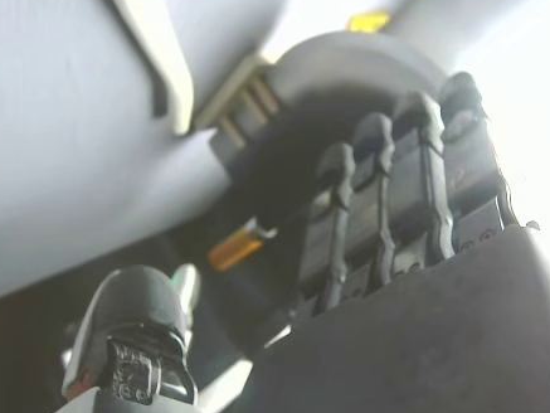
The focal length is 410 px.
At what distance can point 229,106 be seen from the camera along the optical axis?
0.377 metres

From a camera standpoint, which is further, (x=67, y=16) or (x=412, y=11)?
(x=412, y=11)

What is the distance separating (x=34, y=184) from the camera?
1.234ft

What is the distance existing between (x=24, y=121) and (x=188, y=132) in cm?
16.3

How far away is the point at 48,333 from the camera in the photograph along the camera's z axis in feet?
2.114

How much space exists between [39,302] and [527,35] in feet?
2.378

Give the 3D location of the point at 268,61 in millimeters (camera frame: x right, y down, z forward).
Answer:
(-5, -123, 351)

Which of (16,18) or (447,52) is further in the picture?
(447,52)

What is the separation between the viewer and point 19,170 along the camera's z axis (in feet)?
1.126

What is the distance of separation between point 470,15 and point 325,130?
0.188 metres

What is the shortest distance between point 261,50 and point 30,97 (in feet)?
0.561

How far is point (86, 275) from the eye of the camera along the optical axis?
2.303 ft

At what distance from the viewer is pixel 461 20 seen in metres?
0.379

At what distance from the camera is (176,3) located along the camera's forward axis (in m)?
0.251

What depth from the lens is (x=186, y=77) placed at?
0.308m

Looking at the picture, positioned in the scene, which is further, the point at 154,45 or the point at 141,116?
the point at 141,116

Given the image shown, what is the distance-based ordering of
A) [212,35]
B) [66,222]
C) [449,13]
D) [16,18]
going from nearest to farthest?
[16,18] < [212,35] < [449,13] < [66,222]

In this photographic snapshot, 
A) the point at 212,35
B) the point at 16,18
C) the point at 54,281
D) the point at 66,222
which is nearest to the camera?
the point at 16,18

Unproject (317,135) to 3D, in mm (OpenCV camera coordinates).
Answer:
(37, -61, 346)

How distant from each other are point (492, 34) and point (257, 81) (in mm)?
227

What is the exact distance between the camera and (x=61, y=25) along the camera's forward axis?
229 mm

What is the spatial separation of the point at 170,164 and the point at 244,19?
231mm

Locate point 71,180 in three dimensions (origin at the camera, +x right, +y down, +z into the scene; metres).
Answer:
(-0.185, -0.023, 0.403)
